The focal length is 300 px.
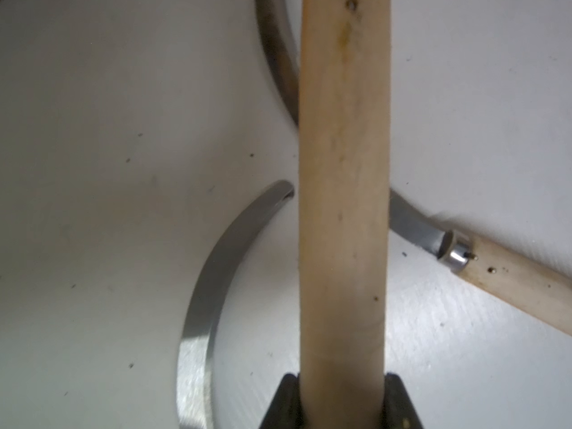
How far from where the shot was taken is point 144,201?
15.9cm

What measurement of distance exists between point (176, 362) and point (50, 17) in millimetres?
160

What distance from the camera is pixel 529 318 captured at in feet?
0.448

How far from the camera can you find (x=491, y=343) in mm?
140

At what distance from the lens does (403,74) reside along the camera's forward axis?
0.451 feet

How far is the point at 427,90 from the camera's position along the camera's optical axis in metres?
0.136

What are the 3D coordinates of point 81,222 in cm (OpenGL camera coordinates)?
(-9.4, -0.4, -16.3)

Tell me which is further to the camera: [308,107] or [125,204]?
[125,204]

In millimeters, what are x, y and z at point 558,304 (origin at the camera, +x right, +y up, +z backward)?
(125, -39, -116)

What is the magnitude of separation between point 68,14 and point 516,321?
256 millimetres

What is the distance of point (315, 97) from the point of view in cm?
6.9

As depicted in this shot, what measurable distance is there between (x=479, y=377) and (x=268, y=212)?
0.453ft

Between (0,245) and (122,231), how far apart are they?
0.056m

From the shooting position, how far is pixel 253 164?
0.150m

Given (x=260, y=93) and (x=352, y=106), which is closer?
(x=352, y=106)

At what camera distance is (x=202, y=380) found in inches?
6.37

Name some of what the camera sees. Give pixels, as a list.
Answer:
- small sickle (343, 184)

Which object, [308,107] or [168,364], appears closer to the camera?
[308,107]
